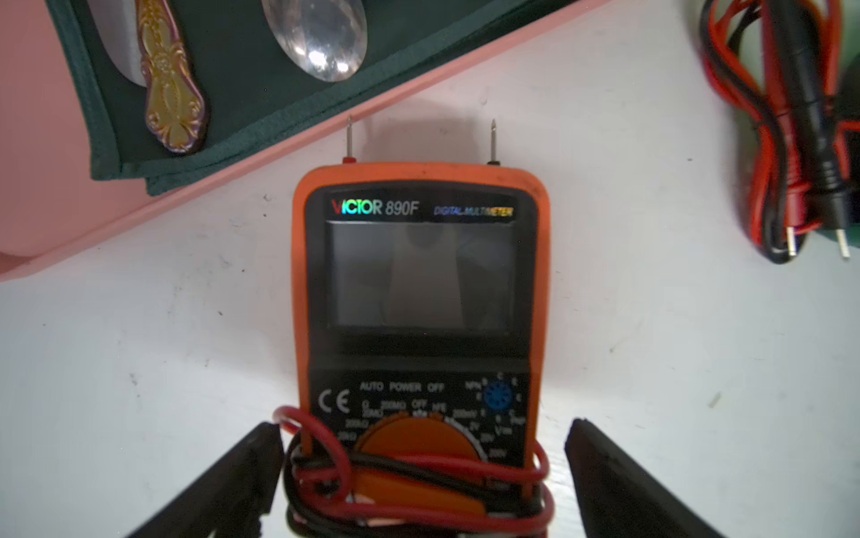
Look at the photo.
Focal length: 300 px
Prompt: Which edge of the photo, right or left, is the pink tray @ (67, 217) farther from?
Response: right

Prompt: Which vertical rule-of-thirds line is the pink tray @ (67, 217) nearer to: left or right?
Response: left

